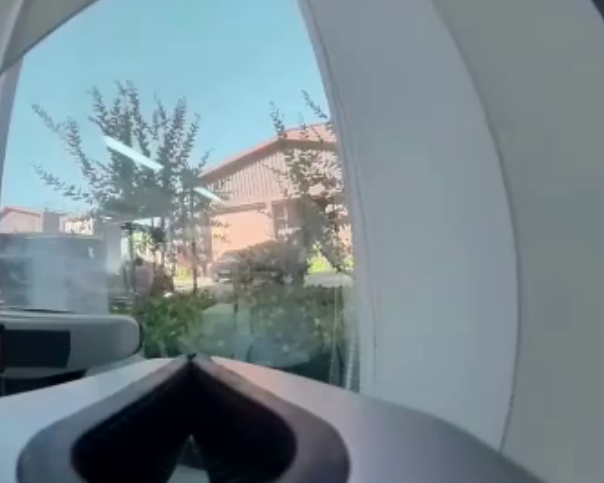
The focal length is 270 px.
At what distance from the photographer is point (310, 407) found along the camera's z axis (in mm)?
77

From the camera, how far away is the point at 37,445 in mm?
33

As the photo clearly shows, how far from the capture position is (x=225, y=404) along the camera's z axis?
0.084 metres

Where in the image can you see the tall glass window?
(178,116)

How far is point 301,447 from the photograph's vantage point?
5.8 cm

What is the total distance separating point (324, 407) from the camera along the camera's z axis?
78mm

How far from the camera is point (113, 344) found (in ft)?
0.398

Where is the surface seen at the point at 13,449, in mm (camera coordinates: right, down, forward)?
(-54, 48, 29)

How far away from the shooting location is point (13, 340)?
7.8cm

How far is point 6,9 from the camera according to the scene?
1.023 feet
